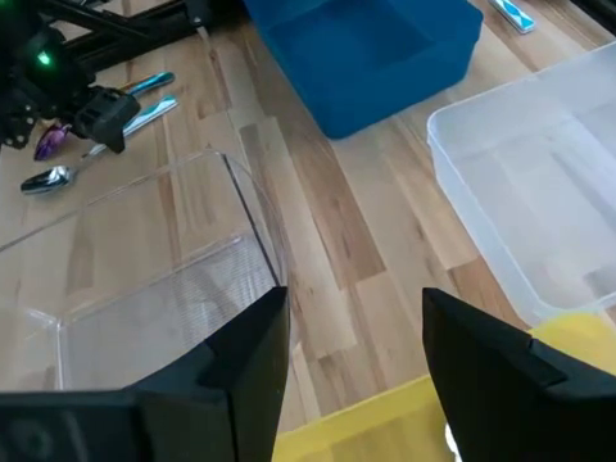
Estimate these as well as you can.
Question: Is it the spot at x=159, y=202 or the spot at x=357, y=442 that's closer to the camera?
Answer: the spot at x=357, y=442

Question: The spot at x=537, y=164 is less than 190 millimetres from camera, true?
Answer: no

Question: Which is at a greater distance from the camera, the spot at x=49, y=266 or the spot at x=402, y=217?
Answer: the spot at x=49, y=266

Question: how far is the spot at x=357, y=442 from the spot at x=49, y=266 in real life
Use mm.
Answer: 358 millimetres

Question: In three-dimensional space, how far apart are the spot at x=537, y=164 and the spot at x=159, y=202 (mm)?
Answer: 377 millimetres

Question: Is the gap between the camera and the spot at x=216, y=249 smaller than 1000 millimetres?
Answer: yes

